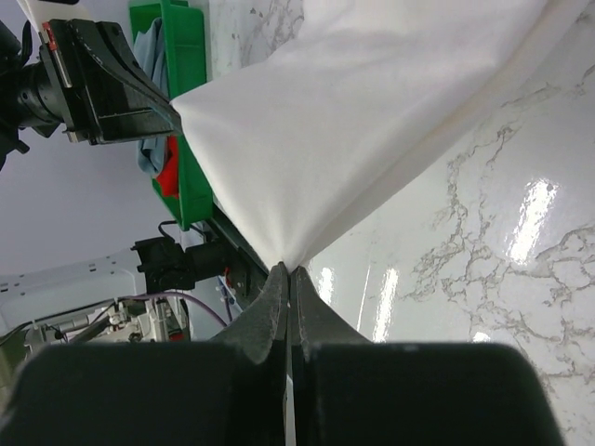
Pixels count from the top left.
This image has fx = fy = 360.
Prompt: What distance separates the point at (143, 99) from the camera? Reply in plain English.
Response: Somewhere near 0.314 m.

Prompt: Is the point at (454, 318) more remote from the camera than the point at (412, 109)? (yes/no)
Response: yes

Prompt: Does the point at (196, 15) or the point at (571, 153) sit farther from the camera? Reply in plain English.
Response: The point at (196, 15), I'd say.

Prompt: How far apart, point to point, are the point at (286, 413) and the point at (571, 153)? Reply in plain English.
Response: Best guess: 0.192 m.

